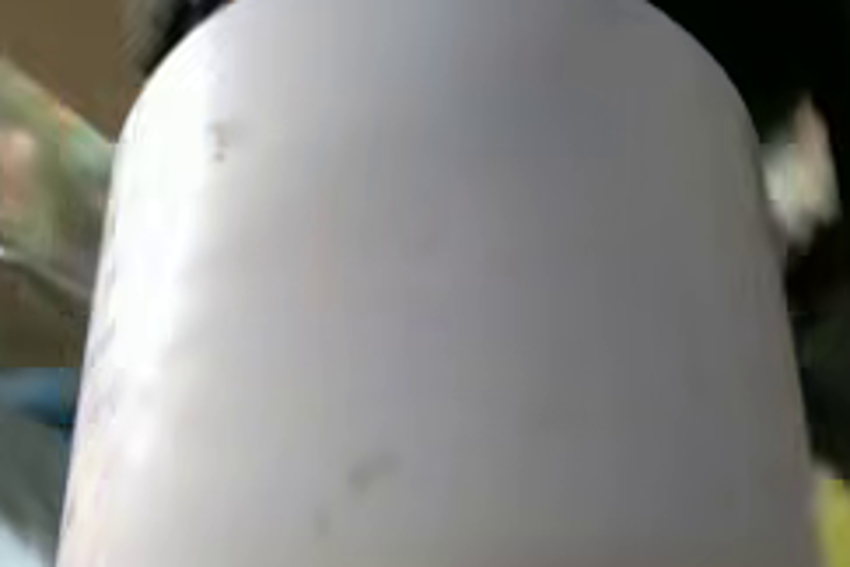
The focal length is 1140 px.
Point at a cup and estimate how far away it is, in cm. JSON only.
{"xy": [452, 446], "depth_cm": 7.5}
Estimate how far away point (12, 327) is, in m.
2.248
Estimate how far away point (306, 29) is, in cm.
9.5
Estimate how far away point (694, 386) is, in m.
0.083
